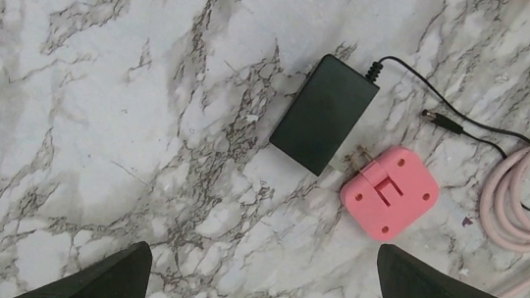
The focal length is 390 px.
If the photo is cropped starting at the upper edge, would the pink round socket block at 394,189 be removed before the black adapter at 335,95? No.
If the camera pans steadily, which direction, left or right, keeps the pink round socket block at 394,189 in view the longest? Right.
